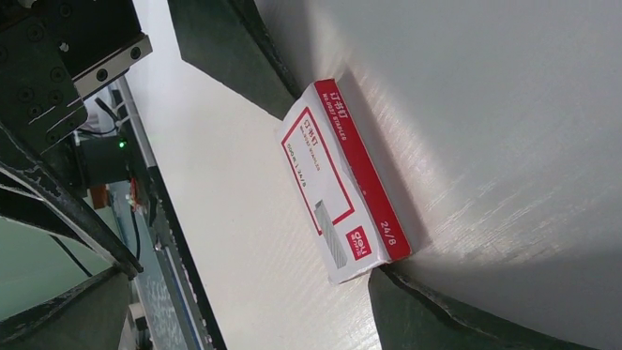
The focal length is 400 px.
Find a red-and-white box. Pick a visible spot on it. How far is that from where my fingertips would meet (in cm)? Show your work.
Where the fingertips would meet: pixel (249, 272), depth ≈ 14.9 cm
Red-and-white box: pixel (362, 239), depth ≈ 13.5 cm
Ahead = object depth − fingertip depth = 13.5 − 14.9 = -1.4 cm
Right of the fingertips ≈ 3.8 cm
Down from the fingertips ≈ -1.2 cm
Straight-line distance = √(ahead² + right² + down²) = √((-1.4)² + 3.8² + (-1.2)²) = 4.2 cm
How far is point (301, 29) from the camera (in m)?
0.159
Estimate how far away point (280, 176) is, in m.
0.203
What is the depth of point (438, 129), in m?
0.112
